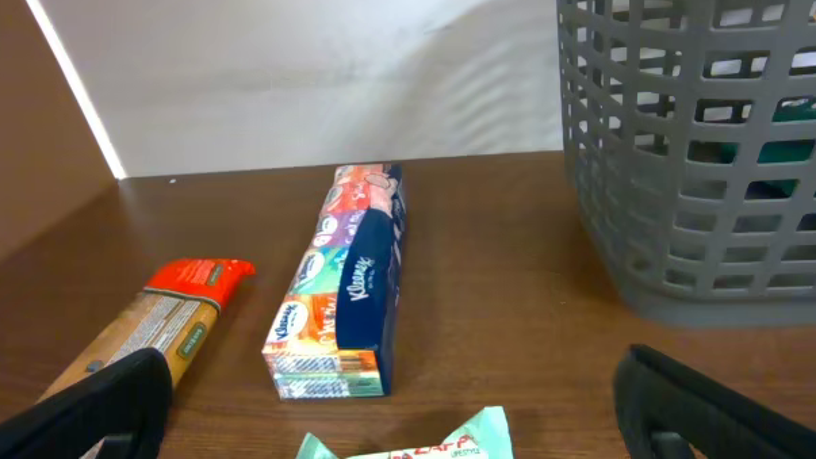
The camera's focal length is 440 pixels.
Operator: Along the line the hand is pointing, how far ahead of the fingertips does the small teal packet lie?
Robot: 0.074 meters
Operator: The small teal packet sideways from the fingers: how far?
Robot: right 0.044 meters
Operator: Looking through the wrist camera, do I go up or down to face the small teal packet head-on?
Robot: down
